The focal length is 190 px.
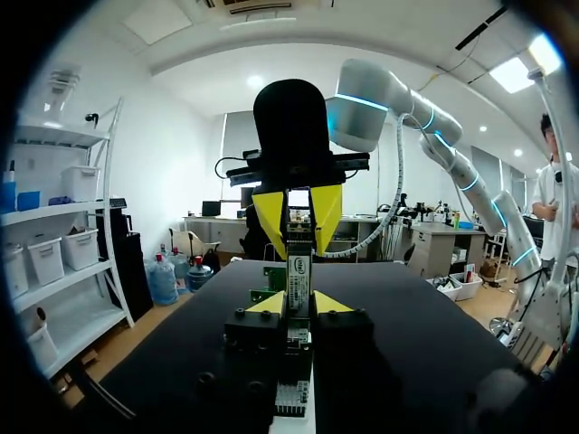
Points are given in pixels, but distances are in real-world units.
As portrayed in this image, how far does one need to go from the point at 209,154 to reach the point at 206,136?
0.352 meters

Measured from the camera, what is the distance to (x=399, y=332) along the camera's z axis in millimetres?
291

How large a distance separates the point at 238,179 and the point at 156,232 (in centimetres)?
242.7

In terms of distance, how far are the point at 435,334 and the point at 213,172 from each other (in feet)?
11.594

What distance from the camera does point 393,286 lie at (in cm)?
49.9

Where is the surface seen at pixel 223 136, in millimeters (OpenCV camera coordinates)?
(-1367, -1542, 3014)

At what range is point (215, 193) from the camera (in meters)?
3.126

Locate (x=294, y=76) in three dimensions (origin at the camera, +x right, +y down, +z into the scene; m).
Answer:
(-0.051, -1.846, 1.915)

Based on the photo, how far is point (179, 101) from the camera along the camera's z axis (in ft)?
6.463

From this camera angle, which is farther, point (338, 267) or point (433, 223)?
point (433, 223)

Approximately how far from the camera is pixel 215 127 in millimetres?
3006

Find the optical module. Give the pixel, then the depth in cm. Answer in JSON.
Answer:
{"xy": [298, 271], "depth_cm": 10.5}

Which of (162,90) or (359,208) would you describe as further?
(359,208)

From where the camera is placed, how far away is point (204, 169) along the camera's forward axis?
2992mm

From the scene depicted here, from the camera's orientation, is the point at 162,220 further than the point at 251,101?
No

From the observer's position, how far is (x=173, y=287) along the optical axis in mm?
1457

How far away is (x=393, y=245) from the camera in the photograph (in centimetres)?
235.4

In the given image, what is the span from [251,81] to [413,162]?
290.4 cm
